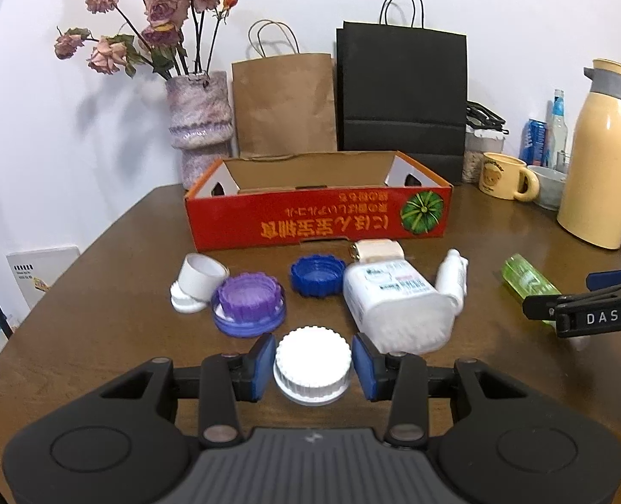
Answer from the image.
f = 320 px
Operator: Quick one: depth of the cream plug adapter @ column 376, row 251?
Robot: The cream plug adapter @ column 376, row 251 sits about 0.289 meters away.
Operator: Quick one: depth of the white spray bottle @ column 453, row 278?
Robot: The white spray bottle @ column 453, row 278 sits about 0.264 meters away.
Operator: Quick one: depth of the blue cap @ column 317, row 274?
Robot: The blue cap @ column 317, row 274 sits about 0.307 meters away.
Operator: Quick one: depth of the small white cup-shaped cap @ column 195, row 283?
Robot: The small white cup-shaped cap @ column 195, row 283 sits about 0.271 meters away.
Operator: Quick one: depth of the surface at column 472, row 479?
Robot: The surface at column 472, row 479 sits about 0.040 meters away.
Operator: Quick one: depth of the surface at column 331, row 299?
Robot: The surface at column 331, row 299 sits about 0.290 meters away.
